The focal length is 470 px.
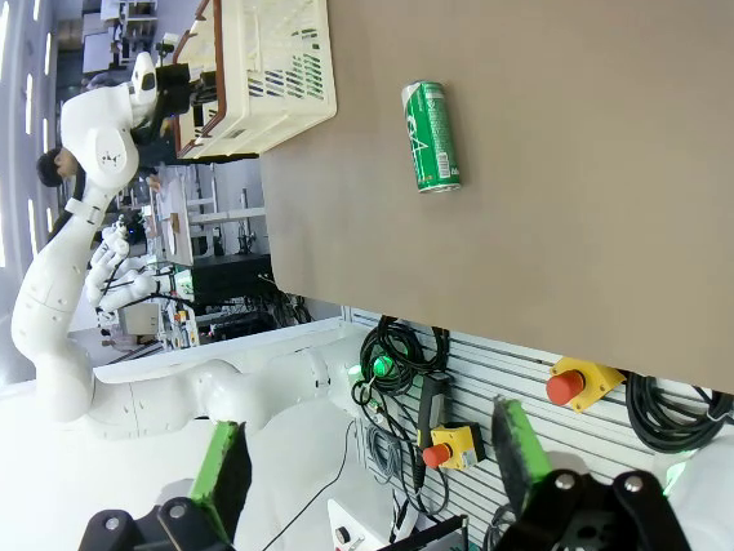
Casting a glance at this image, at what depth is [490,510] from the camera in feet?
2.596

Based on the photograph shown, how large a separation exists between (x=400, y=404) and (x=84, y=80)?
7099 mm

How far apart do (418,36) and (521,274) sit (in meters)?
0.344

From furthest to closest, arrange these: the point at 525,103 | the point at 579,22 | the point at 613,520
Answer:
the point at 525,103 > the point at 579,22 > the point at 613,520

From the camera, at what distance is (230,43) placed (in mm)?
651

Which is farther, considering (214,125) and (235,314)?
(235,314)

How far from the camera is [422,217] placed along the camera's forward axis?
632 mm

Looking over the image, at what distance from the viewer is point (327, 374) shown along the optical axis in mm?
960

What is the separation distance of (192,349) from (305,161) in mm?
1388

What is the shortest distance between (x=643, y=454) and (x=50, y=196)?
7179 mm

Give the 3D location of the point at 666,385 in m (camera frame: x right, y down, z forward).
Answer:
(0.360, 0.129, 0.469)

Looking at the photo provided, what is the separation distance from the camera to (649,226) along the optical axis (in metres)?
0.364

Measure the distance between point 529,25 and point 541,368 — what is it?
1.563ft

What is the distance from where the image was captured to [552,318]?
474mm

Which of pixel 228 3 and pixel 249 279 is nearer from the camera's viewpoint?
pixel 228 3

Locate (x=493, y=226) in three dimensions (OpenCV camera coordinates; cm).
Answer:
(14.7, -5.8, 52.8)

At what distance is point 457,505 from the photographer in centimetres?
88.0

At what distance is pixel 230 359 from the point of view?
6.116ft

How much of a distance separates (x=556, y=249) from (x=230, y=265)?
2619mm

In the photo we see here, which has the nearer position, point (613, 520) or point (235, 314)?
point (613, 520)

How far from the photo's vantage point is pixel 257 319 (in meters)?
3.542

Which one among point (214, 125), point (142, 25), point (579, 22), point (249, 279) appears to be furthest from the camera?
point (142, 25)

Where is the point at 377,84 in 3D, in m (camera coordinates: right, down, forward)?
(0.015, -0.288, 0.664)
